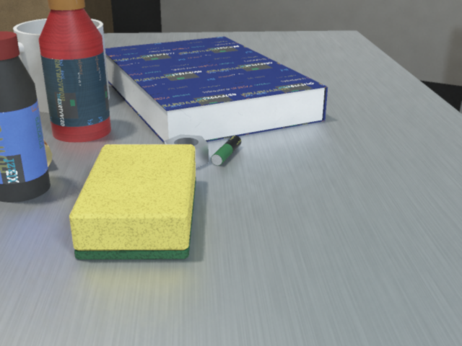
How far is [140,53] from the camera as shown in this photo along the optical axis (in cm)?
65.3

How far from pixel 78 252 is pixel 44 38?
8.64 inches

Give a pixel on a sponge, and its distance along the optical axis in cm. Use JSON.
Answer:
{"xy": [136, 204], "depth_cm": 34.0}

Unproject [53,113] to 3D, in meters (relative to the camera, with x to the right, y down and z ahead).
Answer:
(-0.157, -0.053, 0.501)

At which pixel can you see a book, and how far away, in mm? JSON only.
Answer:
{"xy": [212, 89], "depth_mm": 533}

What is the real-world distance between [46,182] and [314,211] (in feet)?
0.651

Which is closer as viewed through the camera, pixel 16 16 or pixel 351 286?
pixel 351 286

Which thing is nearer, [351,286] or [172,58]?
[351,286]

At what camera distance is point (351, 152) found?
48.9cm

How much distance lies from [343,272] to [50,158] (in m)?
0.253

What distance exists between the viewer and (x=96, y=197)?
348mm

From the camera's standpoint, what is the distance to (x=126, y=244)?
33.7 cm

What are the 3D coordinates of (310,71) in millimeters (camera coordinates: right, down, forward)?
(101, -129, 716)

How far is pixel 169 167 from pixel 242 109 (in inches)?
5.83

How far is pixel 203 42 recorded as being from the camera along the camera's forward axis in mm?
702

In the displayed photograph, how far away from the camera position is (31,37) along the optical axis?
54.5cm

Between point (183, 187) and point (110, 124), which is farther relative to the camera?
point (110, 124)

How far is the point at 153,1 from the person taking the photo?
4.454m

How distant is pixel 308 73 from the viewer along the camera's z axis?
710 mm
